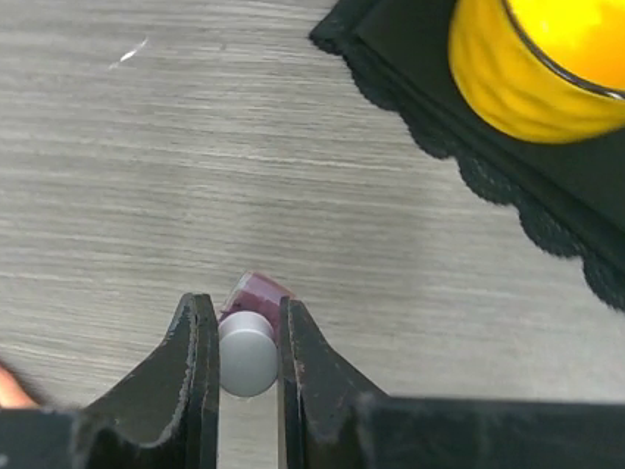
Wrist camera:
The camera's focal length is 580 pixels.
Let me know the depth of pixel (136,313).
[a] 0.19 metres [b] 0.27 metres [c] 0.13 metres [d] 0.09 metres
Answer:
b
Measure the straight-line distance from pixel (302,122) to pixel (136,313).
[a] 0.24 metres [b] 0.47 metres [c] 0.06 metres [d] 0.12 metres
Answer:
d
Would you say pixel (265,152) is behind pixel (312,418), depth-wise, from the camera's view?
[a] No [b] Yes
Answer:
b
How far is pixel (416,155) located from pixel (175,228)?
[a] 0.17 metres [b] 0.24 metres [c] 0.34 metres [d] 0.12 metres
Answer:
d
